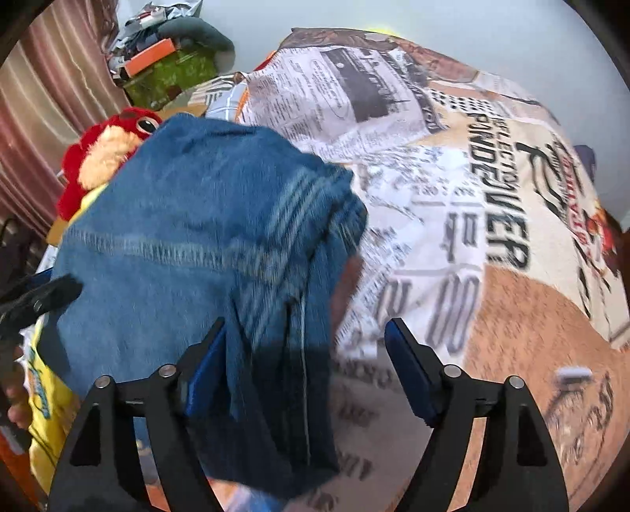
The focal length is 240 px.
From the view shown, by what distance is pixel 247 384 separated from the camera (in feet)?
0.309

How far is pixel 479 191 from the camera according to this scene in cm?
16.8

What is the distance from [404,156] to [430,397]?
230 millimetres

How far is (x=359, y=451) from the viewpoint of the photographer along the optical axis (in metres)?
0.097

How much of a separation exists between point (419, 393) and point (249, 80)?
44.0cm

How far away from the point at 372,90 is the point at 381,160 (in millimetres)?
162

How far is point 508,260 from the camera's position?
12.3 centimetres

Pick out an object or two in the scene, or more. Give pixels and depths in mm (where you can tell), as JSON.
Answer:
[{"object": "newspaper-print bedspread", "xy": [492, 244], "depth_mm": 134}, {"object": "jeans", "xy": [189, 252]}]

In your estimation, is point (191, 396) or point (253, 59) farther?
point (253, 59)

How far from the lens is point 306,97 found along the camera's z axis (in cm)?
29.2

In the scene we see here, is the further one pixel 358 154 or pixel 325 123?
pixel 325 123

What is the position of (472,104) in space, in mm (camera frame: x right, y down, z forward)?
(279, -264, 274)

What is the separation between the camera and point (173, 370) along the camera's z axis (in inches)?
2.70

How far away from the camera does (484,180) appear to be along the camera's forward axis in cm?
17.1

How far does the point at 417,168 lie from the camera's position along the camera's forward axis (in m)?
0.208

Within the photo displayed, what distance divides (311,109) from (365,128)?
0.082 meters

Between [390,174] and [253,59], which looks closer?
[390,174]

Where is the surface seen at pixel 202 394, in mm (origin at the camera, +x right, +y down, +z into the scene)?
(-36, 46, 69)
